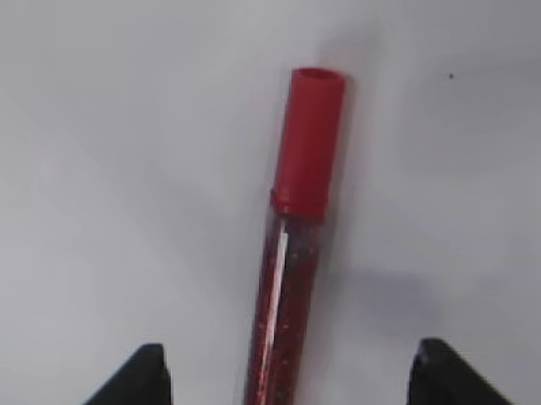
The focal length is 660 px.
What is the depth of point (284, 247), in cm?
15.9
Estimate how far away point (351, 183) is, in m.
0.162
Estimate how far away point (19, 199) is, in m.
0.181
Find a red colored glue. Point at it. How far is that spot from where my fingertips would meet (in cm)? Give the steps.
Where the fingertips would meet: at (285, 360), depth ≈ 12.1 cm
Red colored glue: at (303, 182), depth ≈ 15.2 cm
Ahead = object depth - fingertip depth = 15.2 - 12.1 = 3.1 cm
Right of the fingertips ≈ 0.4 cm
Down from the fingertips ≈ -3.4 cm
Straight-line distance = sqrt(ahead^2 + right^2 + down^2) = sqrt(3.1^2 + 0.4^2 + (-3.4)^2) = 4.6 cm
